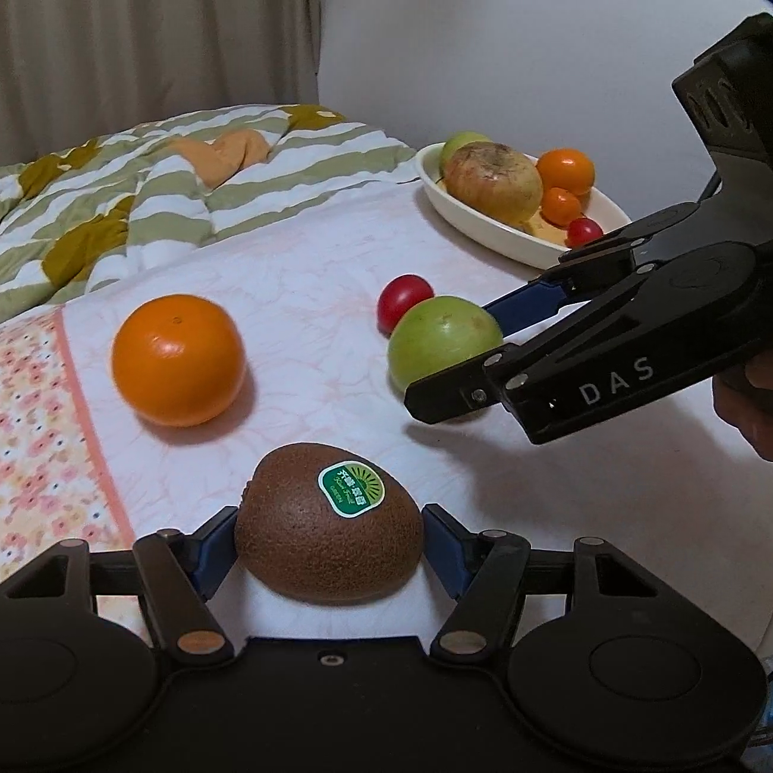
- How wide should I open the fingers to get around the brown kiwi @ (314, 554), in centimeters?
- About 5.9 cm.
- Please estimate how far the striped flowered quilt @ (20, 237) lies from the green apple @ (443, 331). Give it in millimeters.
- About 782 mm.
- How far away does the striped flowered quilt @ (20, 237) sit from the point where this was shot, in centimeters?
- About 59.7 cm.
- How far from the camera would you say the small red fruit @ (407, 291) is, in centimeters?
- About 21.8 cm.
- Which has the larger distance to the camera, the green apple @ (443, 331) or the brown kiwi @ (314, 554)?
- The green apple.
